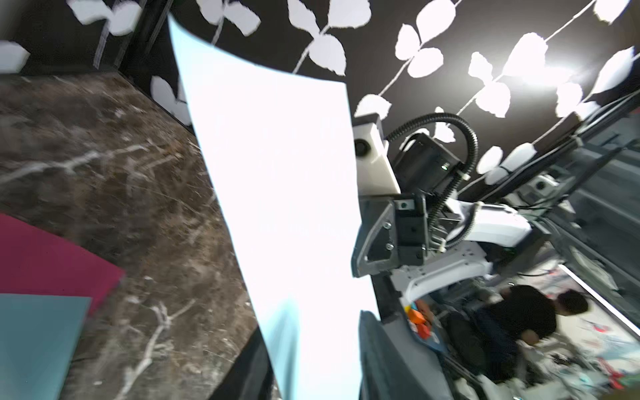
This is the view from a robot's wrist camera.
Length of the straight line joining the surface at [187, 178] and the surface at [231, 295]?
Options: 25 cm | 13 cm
25 cm

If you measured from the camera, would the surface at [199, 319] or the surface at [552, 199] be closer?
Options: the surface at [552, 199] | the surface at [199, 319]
the surface at [199, 319]

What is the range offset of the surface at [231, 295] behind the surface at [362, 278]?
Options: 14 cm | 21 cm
21 cm

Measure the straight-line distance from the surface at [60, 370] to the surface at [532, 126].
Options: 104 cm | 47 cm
104 cm

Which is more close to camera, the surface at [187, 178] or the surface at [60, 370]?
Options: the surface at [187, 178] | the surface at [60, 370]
the surface at [60, 370]

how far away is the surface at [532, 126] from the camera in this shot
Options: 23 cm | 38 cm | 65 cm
65 cm

